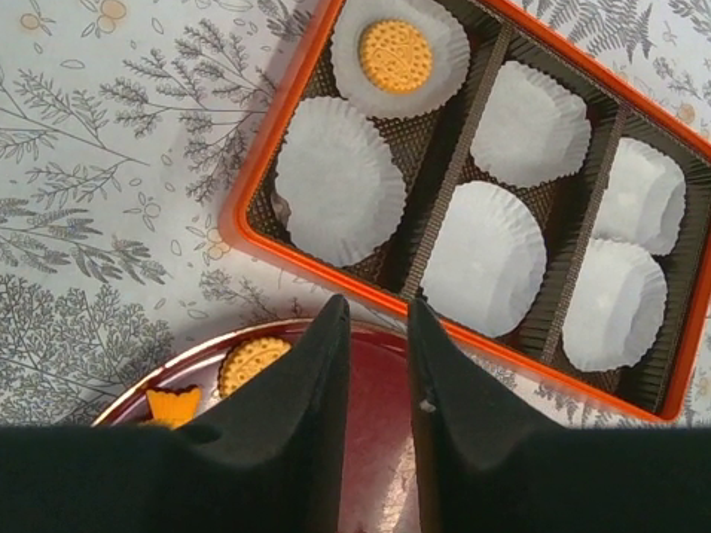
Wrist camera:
Compare the orange box at pixel <643, 389> and the plate at pixel <380, 518>: which one is farther from the gripper's fingertips?
The orange box
Which horizontal direction does the yellow cookie at pixel <397, 58> take toward the orange box at pixel <643, 389> in this image, right or left?
Right
In this photo, would you say the yellow cookie at pixel <397, 58> is down or up from the orange box at pixel <643, 389>?
Up
